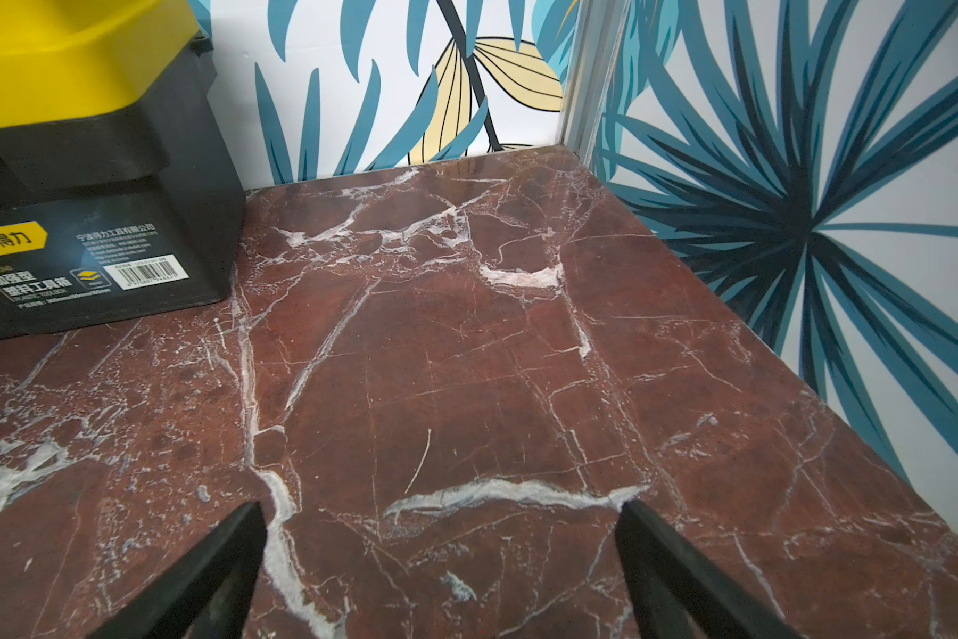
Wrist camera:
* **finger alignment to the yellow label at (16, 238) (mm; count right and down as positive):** (-239, -34)
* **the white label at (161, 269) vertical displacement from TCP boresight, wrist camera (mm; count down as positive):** -7
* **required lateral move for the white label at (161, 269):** left
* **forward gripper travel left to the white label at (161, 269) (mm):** 159
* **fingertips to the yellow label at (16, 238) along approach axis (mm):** 134
